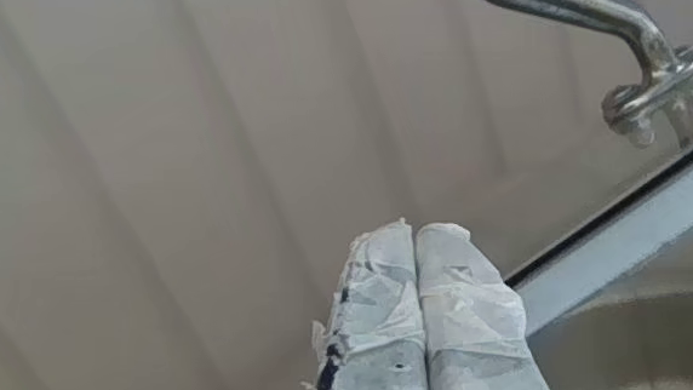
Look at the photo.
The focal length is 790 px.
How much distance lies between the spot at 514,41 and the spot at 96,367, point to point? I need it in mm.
311 millimetres
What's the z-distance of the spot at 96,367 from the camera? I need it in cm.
38.5 centimetres
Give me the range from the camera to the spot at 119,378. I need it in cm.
39.3 centimetres
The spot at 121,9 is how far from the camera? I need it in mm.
359 millimetres
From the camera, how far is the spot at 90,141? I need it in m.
0.362 metres
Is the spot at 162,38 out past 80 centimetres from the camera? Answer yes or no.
no
